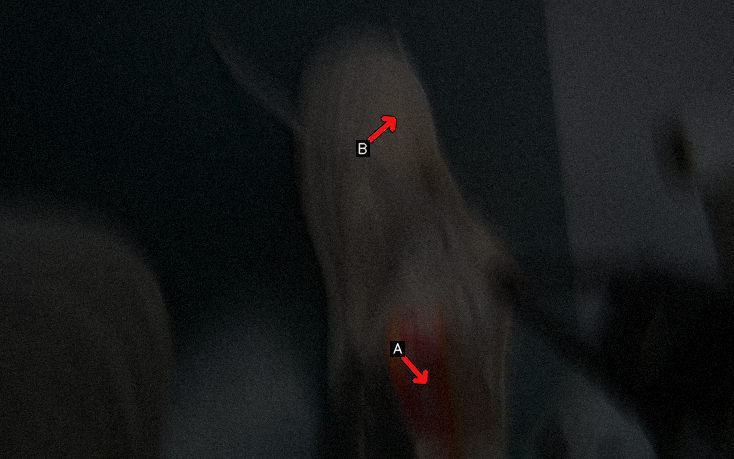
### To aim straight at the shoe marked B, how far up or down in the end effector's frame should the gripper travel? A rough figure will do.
up by 7 centimeters

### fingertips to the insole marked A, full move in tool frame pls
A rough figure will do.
right by 4 centimeters, down by 6 centimeters and forward by 3 centimeters

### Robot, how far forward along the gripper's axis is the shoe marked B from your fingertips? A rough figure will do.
about 11 centimeters

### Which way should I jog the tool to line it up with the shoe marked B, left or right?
right

